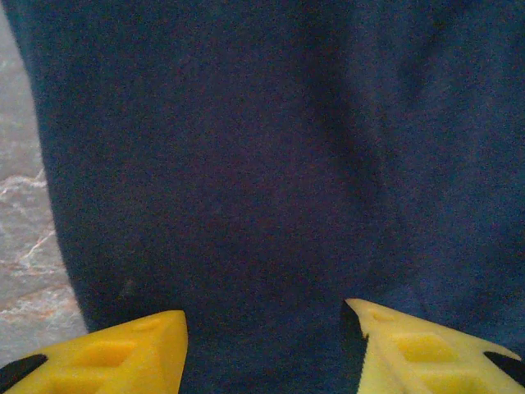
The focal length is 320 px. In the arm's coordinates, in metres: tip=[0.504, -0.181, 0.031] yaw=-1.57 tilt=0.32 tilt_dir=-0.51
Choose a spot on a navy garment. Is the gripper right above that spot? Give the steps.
Navy garment: pixel (263, 163)
Going straight down, the gripper lands at: (256, 297)
Gap right in the picture ≈ 0.003 m
Gap up in the picture ≈ 0.043 m
Picture right, in the arm's axes = (cos(yaw), sin(yaw)) = (cos(-1.57), sin(-1.57)) = (0.001, -1.000)
Picture up, in the arm's axes = (-sin(yaw), cos(yaw)) = (1.000, 0.001)
Move = gap right · picture right + gap up · picture up = 0.003 · (0.001, -1.000) + 0.043 · (1.000, 0.001) = (0.043, -0.003) m
Target = tip + move = (0.504, -0.181) + (0.043, -0.003) = (0.547, -0.184) m
Length of the move = √(0.043² + (-0.003)²) = 0.043 m
Lined up (within 0.02 m)? 0.043 ≥ 0.02, so no
